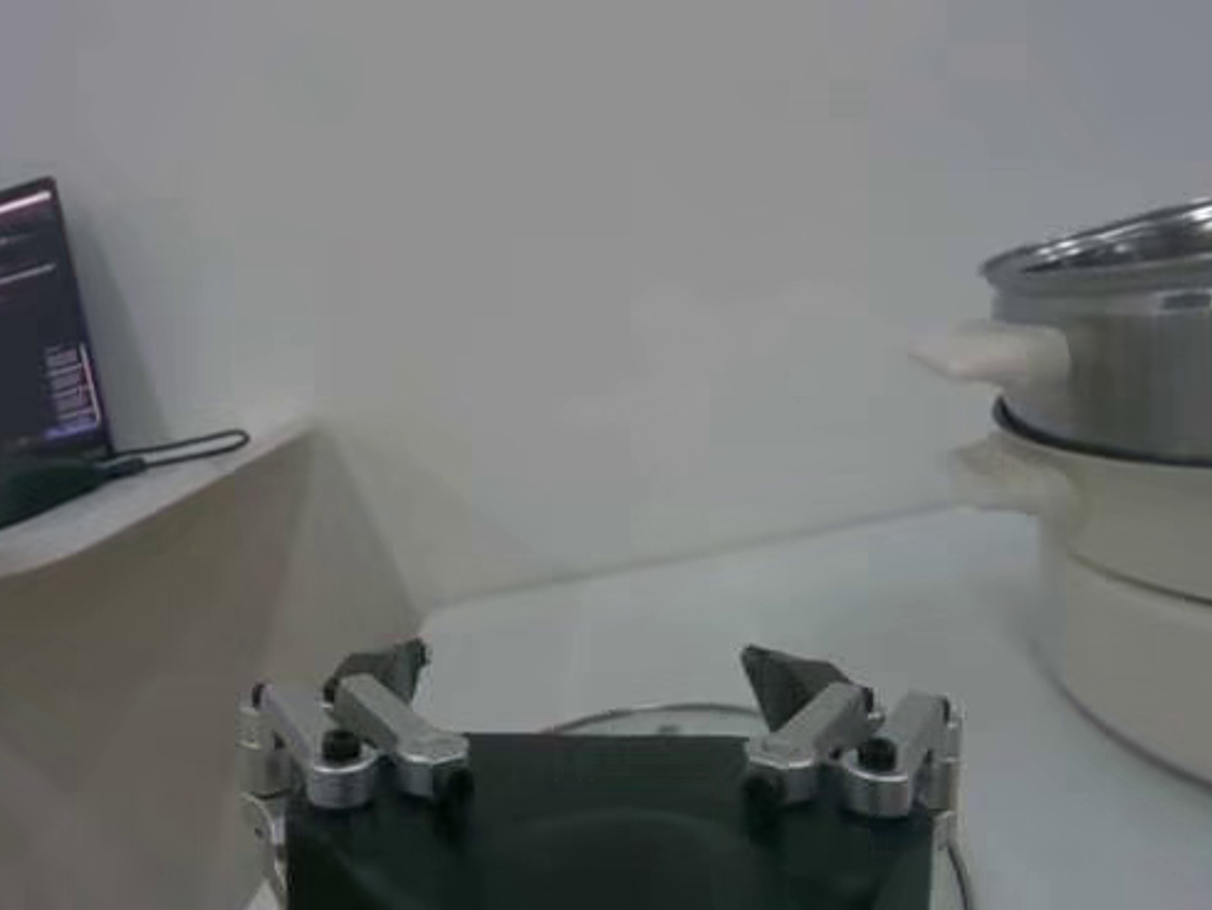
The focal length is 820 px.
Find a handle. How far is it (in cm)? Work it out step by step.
Pixel: (993, 352)
Edge pixels: (919, 342), (1069, 363)
Size in the image = √((1069 − 919)² + (363 − 342)²) = 151 px
Actual size ≈ 6.9 cm
Distance = focal length × actual size / size in the image = 820 × 6.9 / 151 = 37.5 cm
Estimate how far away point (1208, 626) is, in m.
0.317
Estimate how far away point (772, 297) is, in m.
0.671
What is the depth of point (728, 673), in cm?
52.5
